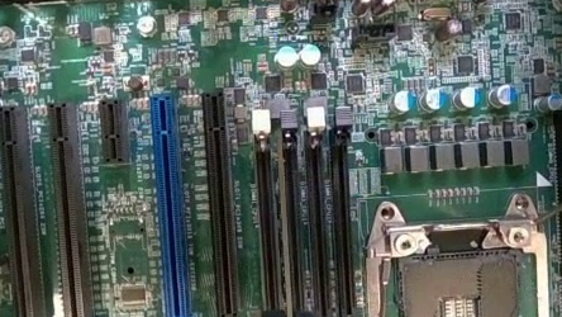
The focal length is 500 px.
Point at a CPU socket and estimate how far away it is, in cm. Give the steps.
Pixel: (462, 308)
Endpoints: (368, 309), (550, 299)
Span in pixels = √((550 - 368)² + (309 - 299)²) = 182 px
Real span ≈ 7.8 cm
Depth = focal length × real span / span in pixels = 500 × 7.8 / 182 = 21.4 cm
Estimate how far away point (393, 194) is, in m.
0.207
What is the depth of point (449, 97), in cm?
20.6
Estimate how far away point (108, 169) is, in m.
0.207
